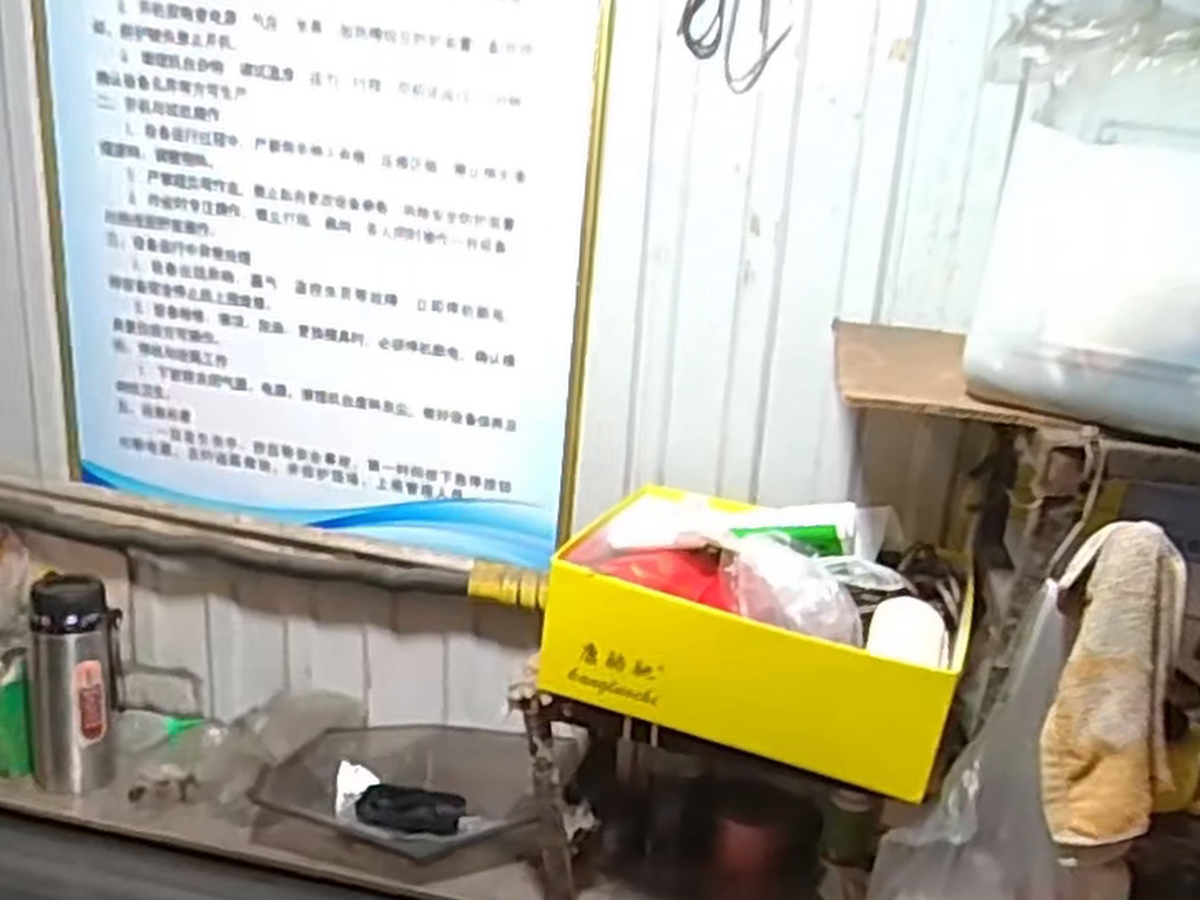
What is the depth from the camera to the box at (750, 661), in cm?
92.8
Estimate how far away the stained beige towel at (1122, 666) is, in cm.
74.0
